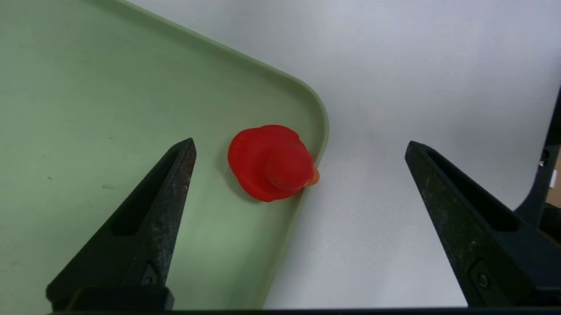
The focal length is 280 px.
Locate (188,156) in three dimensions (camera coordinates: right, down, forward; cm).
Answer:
(-3.6, -0.1, 11.1)

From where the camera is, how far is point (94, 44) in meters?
0.180

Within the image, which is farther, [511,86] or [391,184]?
[511,86]

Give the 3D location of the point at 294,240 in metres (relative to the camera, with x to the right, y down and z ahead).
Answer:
(0.010, 0.053, 0.185)

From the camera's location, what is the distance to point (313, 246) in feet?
0.612

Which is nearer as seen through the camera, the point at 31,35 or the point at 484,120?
the point at 31,35

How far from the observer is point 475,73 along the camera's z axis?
8.51 inches

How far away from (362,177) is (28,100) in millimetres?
218

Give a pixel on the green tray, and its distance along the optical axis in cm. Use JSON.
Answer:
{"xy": [87, 87], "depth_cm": 17.7}

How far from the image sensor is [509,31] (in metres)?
0.224

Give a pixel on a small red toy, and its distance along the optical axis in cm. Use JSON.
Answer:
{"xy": [272, 164], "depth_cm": 15.2}

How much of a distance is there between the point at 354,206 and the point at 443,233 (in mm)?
98

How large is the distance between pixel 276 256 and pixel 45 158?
15.3 cm

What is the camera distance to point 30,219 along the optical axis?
165 millimetres

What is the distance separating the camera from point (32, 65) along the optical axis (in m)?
0.174

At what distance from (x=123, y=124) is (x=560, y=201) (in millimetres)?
321

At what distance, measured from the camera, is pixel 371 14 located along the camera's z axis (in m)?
0.210

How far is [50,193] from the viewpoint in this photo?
0.550ft
